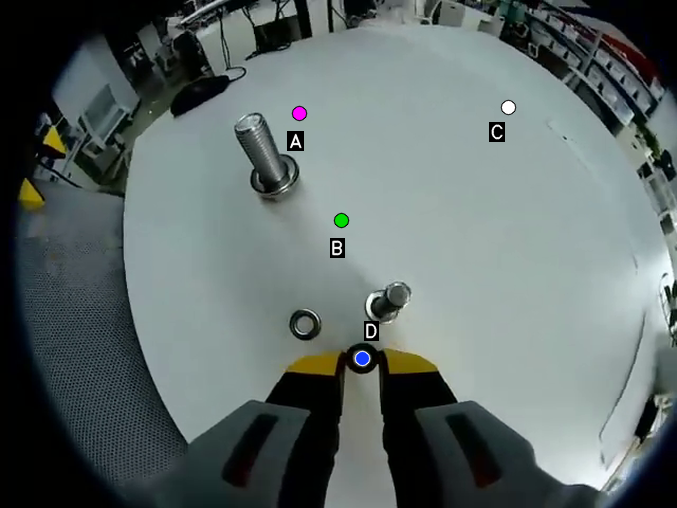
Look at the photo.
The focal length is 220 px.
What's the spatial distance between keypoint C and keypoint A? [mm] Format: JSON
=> {"answer_mm": 286}
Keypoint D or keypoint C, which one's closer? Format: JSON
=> {"answer": "keypoint D"}
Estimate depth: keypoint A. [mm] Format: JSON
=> {"answer_mm": 197}
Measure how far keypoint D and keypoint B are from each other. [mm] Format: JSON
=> {"answer_mm": 94}
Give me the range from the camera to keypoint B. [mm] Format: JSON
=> {"answer_mm": 155}
